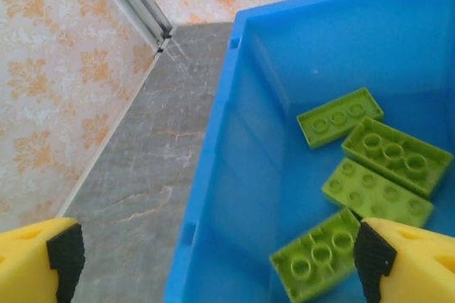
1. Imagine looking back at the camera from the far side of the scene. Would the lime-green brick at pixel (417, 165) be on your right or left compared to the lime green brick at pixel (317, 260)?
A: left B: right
A
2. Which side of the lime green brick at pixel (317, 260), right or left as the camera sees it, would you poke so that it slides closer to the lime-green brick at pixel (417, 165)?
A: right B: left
B
